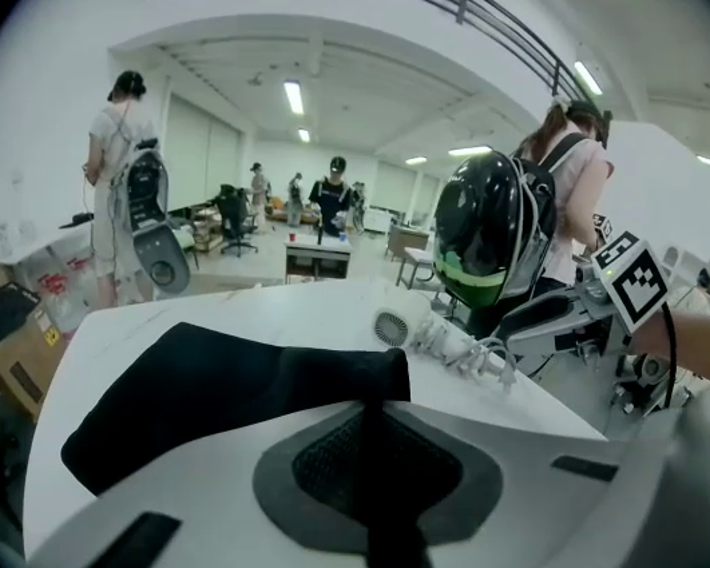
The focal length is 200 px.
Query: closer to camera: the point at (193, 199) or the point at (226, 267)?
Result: the point at (226, 267)
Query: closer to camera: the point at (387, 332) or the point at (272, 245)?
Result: the point at (387, 332)
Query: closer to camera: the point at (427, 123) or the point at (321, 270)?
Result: the point at (321, 270)
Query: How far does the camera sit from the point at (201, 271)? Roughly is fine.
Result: roughly 2.4 m
